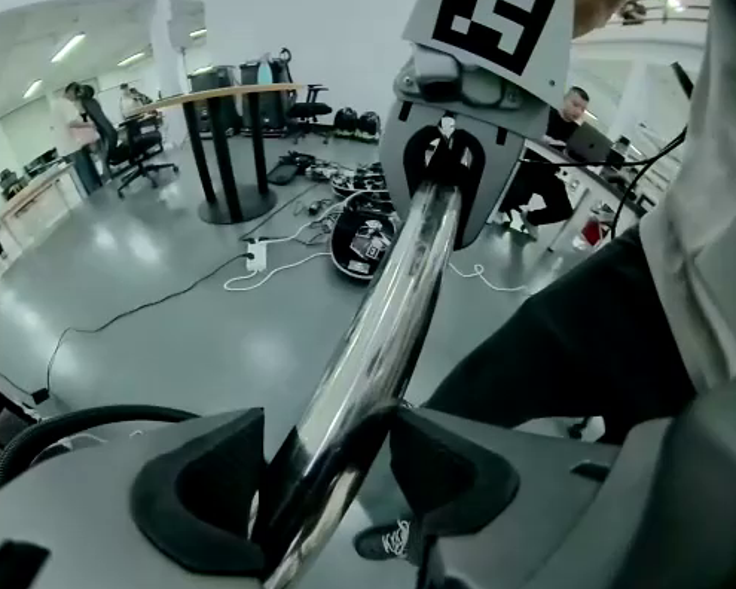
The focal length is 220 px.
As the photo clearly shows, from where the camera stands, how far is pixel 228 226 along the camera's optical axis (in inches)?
45.47

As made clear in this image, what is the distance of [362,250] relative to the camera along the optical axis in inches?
40.23

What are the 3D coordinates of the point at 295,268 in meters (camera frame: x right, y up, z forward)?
(-0.349, 0.129, 1.041)

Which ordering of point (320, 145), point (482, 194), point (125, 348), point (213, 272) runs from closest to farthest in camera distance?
1. point (482, 194)
2. point (125, 348)
3. point (213, 272)
4. point (320, 145)

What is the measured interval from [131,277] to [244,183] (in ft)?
3.641

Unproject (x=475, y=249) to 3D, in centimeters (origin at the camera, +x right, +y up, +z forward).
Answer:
(71.9, 30.1, 146.5)

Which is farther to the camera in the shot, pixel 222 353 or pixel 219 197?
pixel 219 197

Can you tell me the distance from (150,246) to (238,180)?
0.939 m

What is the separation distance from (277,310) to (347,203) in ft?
2.582

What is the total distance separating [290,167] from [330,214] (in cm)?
78.0

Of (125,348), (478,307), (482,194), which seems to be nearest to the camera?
(482,194)

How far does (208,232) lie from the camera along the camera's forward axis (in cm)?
109.3

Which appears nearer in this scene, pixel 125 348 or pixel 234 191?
pixel 125 348

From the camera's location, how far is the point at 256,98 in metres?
0.988

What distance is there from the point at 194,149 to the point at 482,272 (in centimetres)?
195.7

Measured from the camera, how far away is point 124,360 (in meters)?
0.561

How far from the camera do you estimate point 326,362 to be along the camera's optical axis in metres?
0.786

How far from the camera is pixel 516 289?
128.0 cm

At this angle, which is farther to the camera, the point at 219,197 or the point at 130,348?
the point at 219,197

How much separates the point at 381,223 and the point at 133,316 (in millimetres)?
1310

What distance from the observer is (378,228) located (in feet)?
3.691

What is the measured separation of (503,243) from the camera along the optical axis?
1.616m

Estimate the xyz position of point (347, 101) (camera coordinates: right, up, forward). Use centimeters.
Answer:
(-18.6, 271.6, 262.2)
